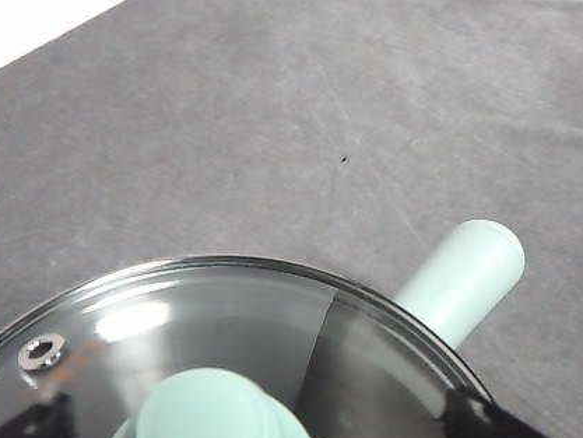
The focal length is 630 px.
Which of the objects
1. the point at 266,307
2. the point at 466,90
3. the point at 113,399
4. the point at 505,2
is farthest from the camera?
the point at 505,2

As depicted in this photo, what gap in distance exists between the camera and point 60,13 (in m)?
0.55

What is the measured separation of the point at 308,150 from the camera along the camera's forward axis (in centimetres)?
46.8

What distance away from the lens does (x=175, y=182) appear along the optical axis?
1.431 feet

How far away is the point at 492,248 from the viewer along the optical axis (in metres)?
0.24

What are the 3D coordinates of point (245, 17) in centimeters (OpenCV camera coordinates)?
(-4.3, -18.4, 59.3)

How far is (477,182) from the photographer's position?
1.482 ft

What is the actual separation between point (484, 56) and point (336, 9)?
0.14 meters

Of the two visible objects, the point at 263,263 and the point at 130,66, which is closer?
the point at 263,263

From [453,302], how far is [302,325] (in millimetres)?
65

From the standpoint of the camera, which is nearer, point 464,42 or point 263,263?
point 263,263

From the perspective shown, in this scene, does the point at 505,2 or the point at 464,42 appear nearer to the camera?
the point at 464,42

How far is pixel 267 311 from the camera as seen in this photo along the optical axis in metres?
0.20

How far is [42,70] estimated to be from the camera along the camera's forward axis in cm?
51.8

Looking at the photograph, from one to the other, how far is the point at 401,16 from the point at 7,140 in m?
0.37

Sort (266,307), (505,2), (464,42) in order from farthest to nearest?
(505,2), (464,42), (266,307)

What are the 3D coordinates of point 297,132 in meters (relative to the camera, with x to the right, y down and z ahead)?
(0.004, -0.065, 0.482)

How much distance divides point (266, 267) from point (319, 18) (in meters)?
0.45

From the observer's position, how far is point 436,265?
0.792 feet

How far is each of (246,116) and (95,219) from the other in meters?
0.15

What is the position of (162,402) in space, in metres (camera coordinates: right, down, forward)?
(-0.025, 0.036, 0.122)

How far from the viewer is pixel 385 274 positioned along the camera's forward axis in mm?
389

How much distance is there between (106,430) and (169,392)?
0.190 feet
